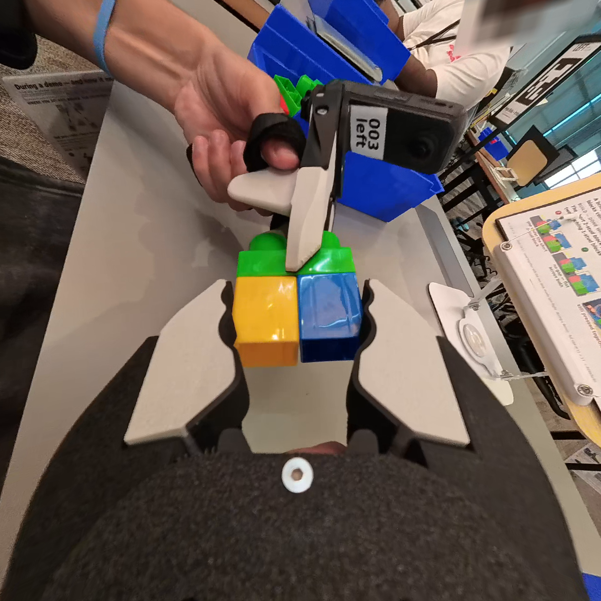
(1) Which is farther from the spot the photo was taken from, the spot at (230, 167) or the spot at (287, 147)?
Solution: the spot at (230, 167)
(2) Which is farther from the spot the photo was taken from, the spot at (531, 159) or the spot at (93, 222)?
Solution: the spot at (531, 159)
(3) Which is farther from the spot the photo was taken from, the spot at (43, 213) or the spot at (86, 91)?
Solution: the spot at (86, 91)
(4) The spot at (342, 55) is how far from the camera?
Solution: 657 millimetres
